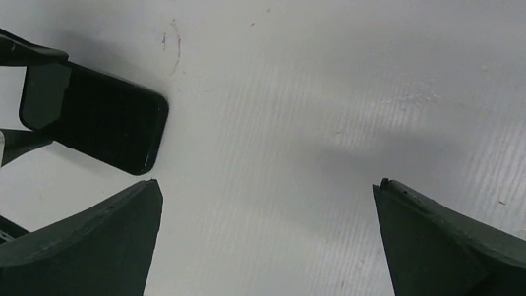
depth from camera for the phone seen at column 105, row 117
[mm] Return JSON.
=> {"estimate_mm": 344}
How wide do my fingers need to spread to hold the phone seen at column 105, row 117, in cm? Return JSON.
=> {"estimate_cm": 8}
